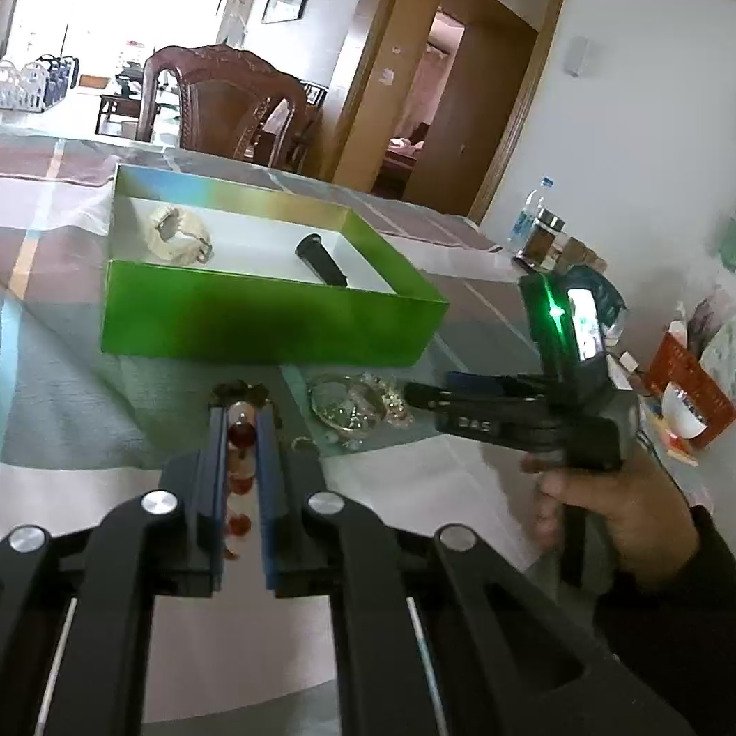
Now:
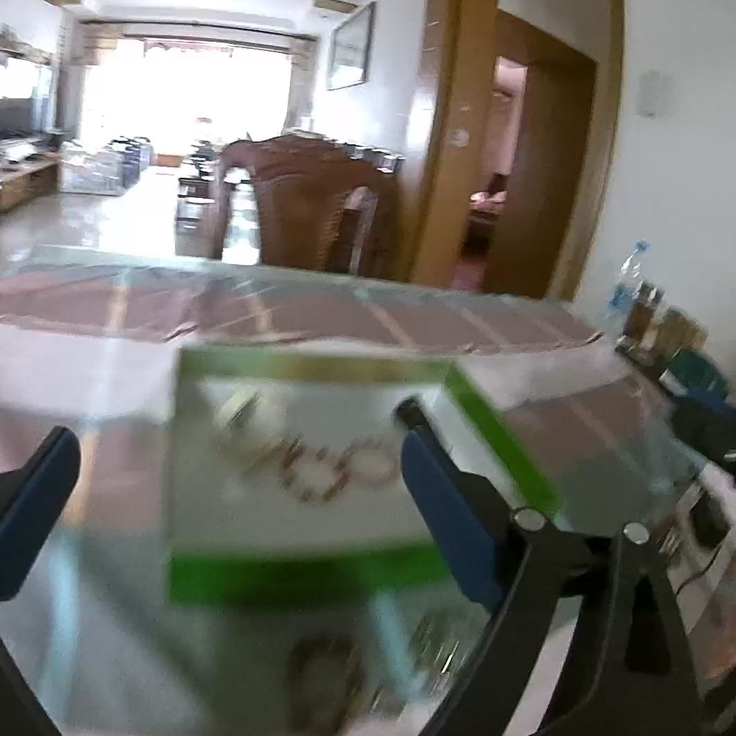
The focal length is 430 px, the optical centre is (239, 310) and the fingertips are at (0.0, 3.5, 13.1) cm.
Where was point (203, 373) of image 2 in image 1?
[134, 191]
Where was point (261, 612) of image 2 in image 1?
[181, 364]
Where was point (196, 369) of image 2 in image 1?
[128, 187]
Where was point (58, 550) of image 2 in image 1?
[5, 311]
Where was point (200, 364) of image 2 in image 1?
[132, 182]
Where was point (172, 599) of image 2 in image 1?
[103, 350]
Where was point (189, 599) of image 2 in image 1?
[118, 352]
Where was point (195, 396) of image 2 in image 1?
[126, 209]
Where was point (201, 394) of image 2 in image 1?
[132, 208]
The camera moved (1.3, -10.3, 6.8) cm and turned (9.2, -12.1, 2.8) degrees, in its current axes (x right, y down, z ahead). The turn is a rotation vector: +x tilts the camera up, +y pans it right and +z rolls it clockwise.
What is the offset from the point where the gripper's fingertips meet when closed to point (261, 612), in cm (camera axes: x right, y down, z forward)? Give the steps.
Match in image 1: (181, 364)
Lens distortion: too large to triangulate
Depth ≈ 21.5 cm
Right of the camera ≈ 1.4 cm
Down from the camera ≈ 18.5 cm
Offset = (right, down, depth) − fingertips = (1.4, 18.5, 21.5) − (0.0, 3.5, 13.1) = (1.4, 15.0, 8.4) cm
Between the fingers? no
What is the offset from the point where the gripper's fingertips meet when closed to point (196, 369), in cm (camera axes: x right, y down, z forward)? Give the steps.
Match in image 1: (128, 187)
Lens distortion: too large to triangulate
Depth ≈ 37.1 cm
Right of the camera = (x − centre x) × depth / focal length = (196 − 239) × 37.1 / 430 = -3.7 cm
Down from the camera = (y − centre y) × depth / focal length = (369 − 310) × 37.1 / 430 = 5.1 cm
Offset = (right, down, depth) − fingertips = (-3.7, 5.1, 37.1) − (0.0, 3.5, 13.1) = (-3.7, 1.6, 24.0) cm
Between the fingers? no
